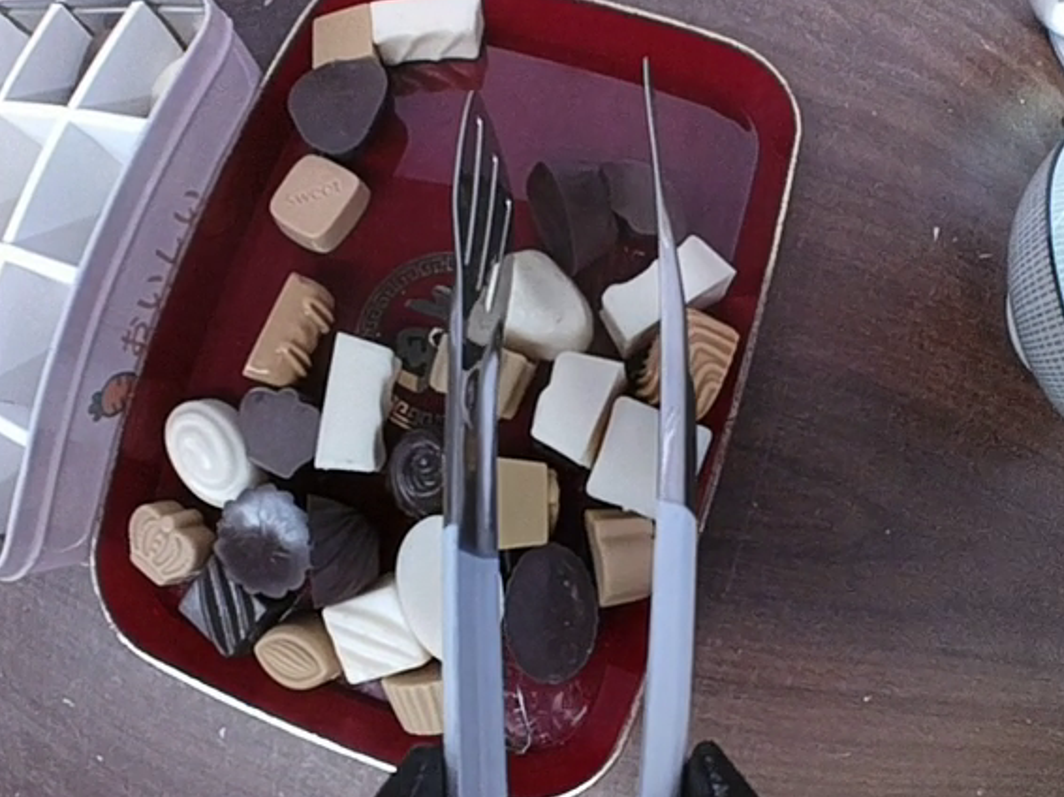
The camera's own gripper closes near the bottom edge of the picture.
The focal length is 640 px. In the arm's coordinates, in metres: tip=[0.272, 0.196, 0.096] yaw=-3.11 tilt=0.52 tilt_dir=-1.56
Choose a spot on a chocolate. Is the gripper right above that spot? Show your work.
Chocolate: pixel (551, 606)
Going straight down, the gripper lands at: (561, 668)
Offset right in the picture ≈ -0.001 m
Offset up in the picture ≈ 0.016 m
Picture right, in the arm's axes = (cos(yaw), sin(yaw)) = (cos(-3.11), sin(-3.11)) = (-1.000, -0.032)
Picture up, in the arm's axes = (-sin(yaw), cos(yaw)) = (0.032, -1.000)
Move = offset right × picture right + offset up × picture up = -0.001 × (-1.000, -0.032) + 0.016 × (0.032, -1.000) = (0.002, -0.016) m
Goal = tip + move = (0.272, 0.196) + (0.002, -0.016) = (0.274, 0.180) m
Distance to move = √(0.002² + (-0.016)²) = 0.016 m
Lined up (within 0.02 m)? 0.016 < 0.02, so yes
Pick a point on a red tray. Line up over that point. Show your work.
Red tray: pixel (559, 70)
Going straight down, the gripper lands at: (561, 668)
Offset right in the picture ≈ 0.003 m
Offset up in the picture ≈ 0.184 m
Picture right, in the arm's axes = (cos(yaw), sin(yaw)) = (cos(-3.11), sin(-3.11)) = (-1.000, -0.032)
Picture up, in the arm's axes = (-sin(yaw), cos(yaw)) = (0.032, -1.000)
Move = offset right × picture right + offset up × picture up = 0.003 × (-1.000, -0.032) + 0.184 × (0.032, -1.000) = (0.003, -0.184) m
Goal = tip + move = (0.272, 0.196) + (0.003, -0.184) = (0.275, 0.012) m
Distance to move = √(0.003² + (-0.184)²) = 0.184 m
Lined up before the move (within 0.02 m)? 0.184 ≥ 0.02, so no
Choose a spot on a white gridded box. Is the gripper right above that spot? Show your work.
White gridded box: pixel (79, 173)
Going straight down, the gripper lands at: (561, 668)
Offset right in the picture ≈ -0.148 m
Offset up in the picture ≈ 0.142 m
Picture right, in the arm's axes = (cos(yaw), sin(yaw)) = (cos(-3.11), sin(-3.11)) = (-1.000, -0.032)
Picture up, in the arm's axes = (-sin(yaw), cos(yaw)) = (0.032, -1.000)
Move = offset right × picture right + offset up × picture up = -0.148 × (-1.000, -0.032) + 0.142 × (0.032, -1.000) = (0.153, -0.137) m
Goal = tip + move = (0.272, 0.196) + (0.153, -0.137) = (0.425, 0.059) m
Distance to move = √(0.153² + (-0.137)²) = 0.205 m
Lined up (within 0.02 m)? 0.205 ≥ 0.02, so no
